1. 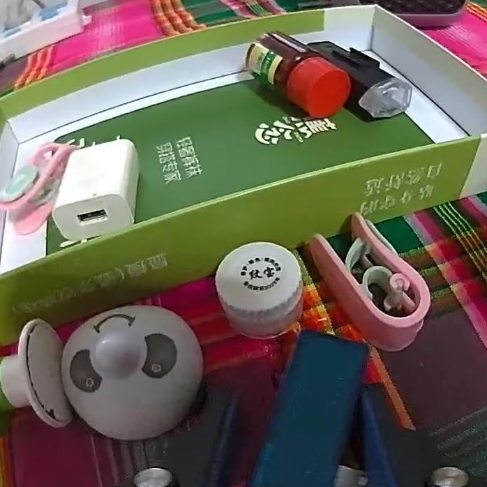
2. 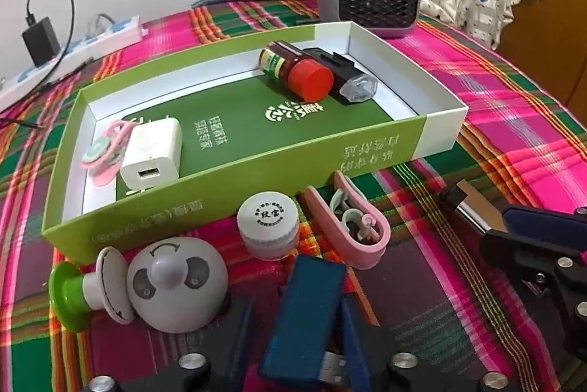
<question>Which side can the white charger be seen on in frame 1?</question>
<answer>Left.</answer>
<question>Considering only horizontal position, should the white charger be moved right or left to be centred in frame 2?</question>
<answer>Right.</answer>
